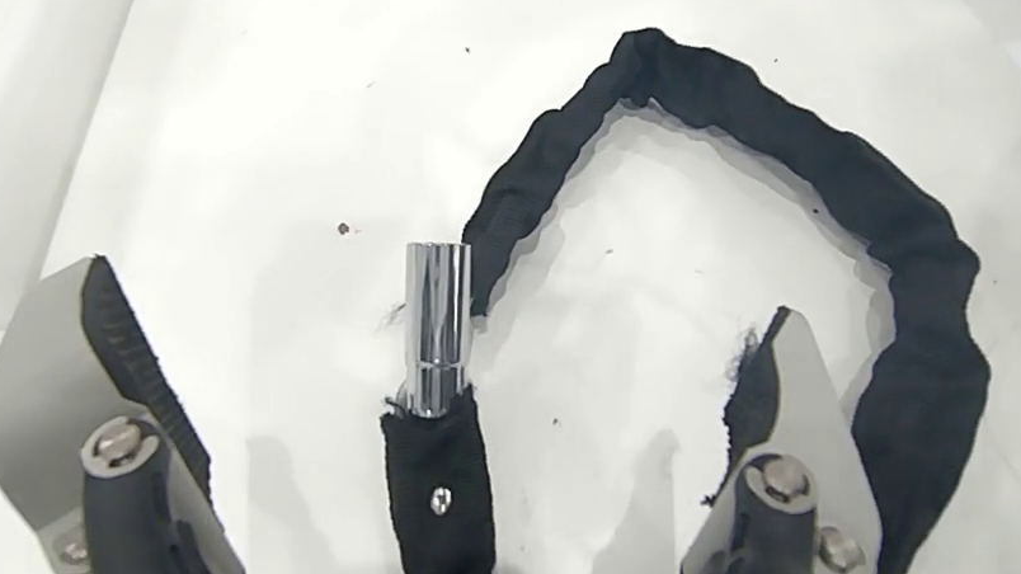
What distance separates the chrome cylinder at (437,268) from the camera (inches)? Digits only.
6.6

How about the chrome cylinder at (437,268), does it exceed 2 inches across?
no

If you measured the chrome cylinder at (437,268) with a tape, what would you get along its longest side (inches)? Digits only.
1.9

